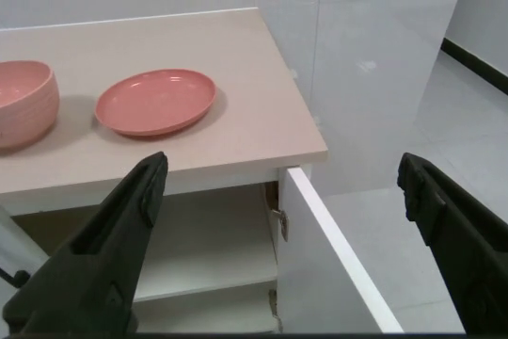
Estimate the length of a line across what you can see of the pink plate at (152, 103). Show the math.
Physical span ≈ 16.4 cm
Opposite edges: (96, 116), (216, 89)
Span in the image = √((216 − 96)² + (116 − 89)²) = 123 px
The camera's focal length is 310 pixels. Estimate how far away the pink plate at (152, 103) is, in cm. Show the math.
Depth = focal length × physical span / span in the image = 310 × 16.4 / 123 = 41.3 cm
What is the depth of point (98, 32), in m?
0.680
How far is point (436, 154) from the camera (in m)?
1.340
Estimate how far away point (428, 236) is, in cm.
10.2
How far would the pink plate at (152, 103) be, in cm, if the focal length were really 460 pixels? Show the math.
Depth = focal length × physical span / span in the image = 460 × 16.4 / 123 = 61.3 cm
